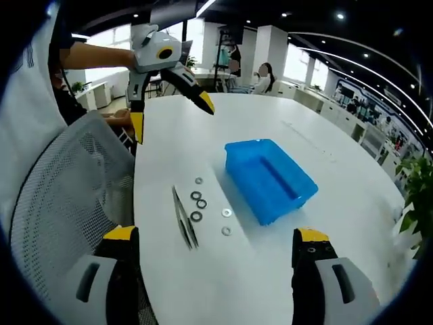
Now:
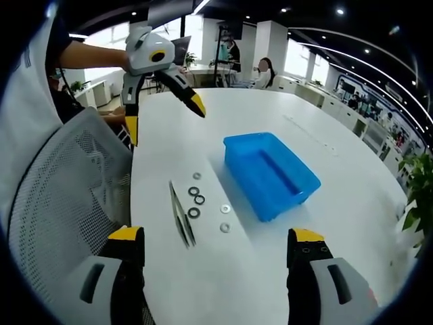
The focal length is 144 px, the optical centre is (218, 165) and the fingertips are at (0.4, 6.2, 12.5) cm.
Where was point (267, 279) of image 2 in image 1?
[267, 280]
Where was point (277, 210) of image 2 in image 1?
[276, 214]
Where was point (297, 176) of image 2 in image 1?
[295, 181]
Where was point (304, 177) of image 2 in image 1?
[302, 183]
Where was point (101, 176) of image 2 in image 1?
[102, 178]
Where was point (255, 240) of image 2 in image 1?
[255, 243]
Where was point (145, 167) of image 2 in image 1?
[147, 171]
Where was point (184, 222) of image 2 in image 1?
[187, 226]
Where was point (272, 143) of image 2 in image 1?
[272, 149]
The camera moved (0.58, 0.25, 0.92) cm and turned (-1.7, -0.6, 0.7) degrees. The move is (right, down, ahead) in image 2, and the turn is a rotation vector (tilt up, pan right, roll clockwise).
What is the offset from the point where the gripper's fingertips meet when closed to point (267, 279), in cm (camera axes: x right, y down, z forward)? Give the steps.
In image 1: (267, 280)
Lens distortion: too large to triangulate
Depth by eye ≈ 13.7 cm
Right of the camera ≈ 6.6 cm
Down from the camera ≈ 15.2 cm
Offset = (right, down, depth) - fingertips = (6.6, 15.2, 13.7) - (0.4, 6.2, 12.5) = (6.2, 9.0, 1.2) cm
Between the fingers? no
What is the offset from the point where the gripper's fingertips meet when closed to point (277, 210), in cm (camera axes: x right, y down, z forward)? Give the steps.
In image 1: (276, 214)
Lens distortion: small
Corrected for the turn = (276, 214) rotated by (1.7, 0.6, -0.7) degrees = (278, 209)
Parallax in x = 278 - 277 = 1 px, too small to triangulate
Depth by eye ≈ 16.6 cm
Right of the camera ≈ 7.5 cm
Down from the camera ≈ 5.7 cm
Offset = (right, down, depth) - fingertips = (7.5, 5.7, 16.6) - (0.4, 6.2, 12.5) = (7.1, -0.5, 4.1) cm
Between the fingers? no
